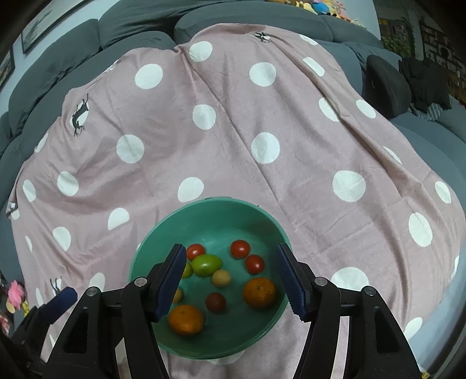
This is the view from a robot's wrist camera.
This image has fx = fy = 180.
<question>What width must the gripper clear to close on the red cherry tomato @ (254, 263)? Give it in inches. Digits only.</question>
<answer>1.0</answer>
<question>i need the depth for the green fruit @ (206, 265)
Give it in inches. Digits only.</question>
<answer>9.3</answer>
